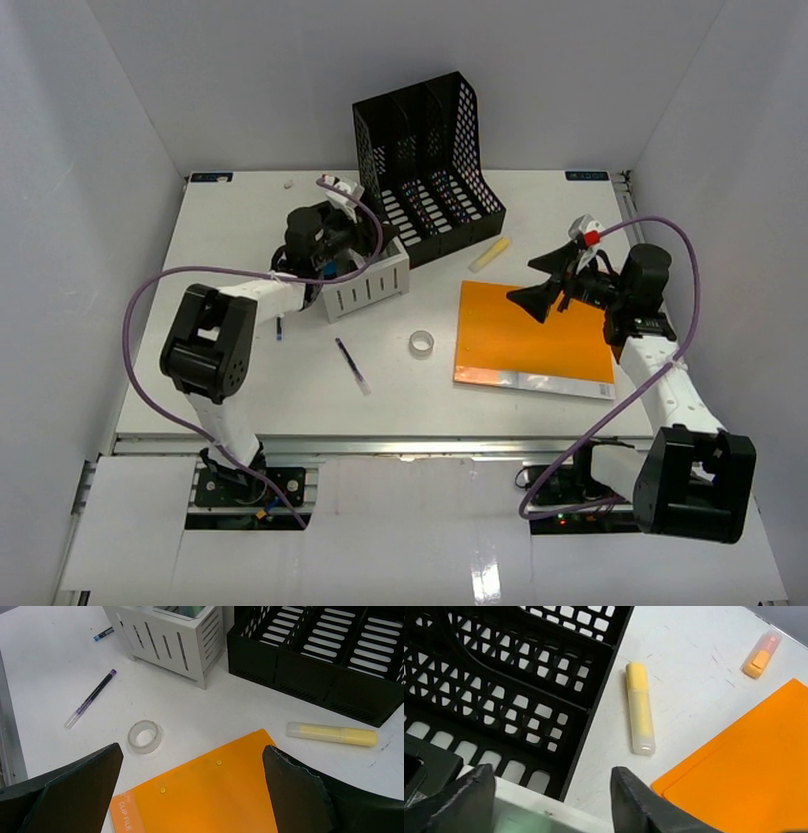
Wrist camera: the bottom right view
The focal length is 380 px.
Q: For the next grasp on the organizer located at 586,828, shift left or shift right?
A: Right
